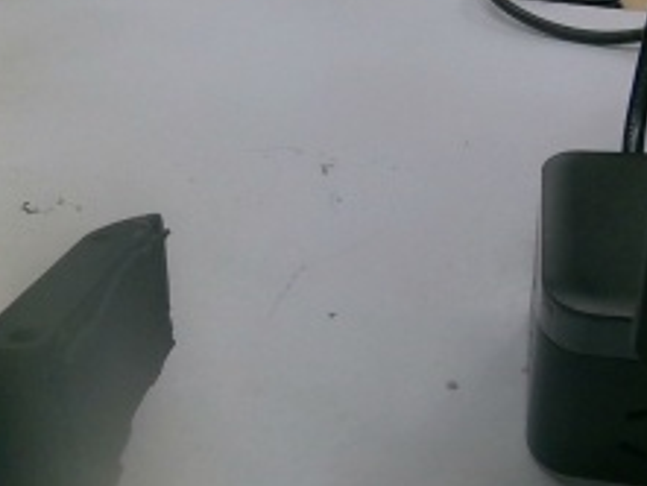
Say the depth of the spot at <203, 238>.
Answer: 24.7 cm
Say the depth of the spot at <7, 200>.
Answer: 28.5 cm
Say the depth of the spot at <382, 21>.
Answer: 39.8 cm
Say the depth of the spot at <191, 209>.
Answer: 26.3 cm
